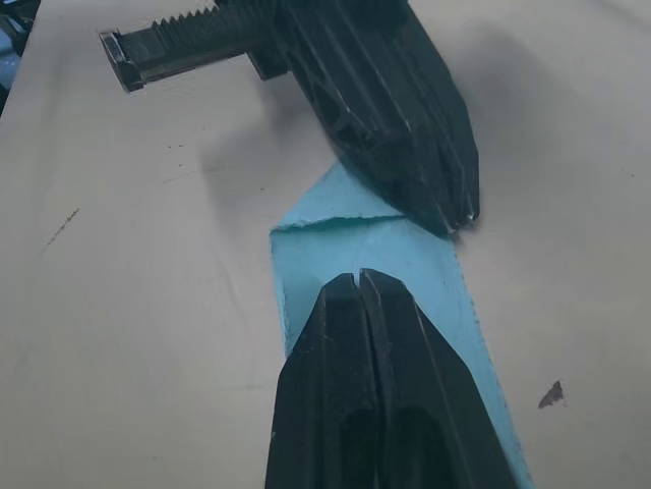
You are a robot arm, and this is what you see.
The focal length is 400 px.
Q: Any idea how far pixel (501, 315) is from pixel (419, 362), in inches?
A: ~2 in
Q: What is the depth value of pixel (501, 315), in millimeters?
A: ~104 mm
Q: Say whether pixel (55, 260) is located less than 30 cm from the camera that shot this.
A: yes
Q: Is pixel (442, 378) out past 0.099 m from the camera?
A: no
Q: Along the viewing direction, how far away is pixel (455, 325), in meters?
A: ~0.10 m
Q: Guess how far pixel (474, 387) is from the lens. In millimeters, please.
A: ~65 mm
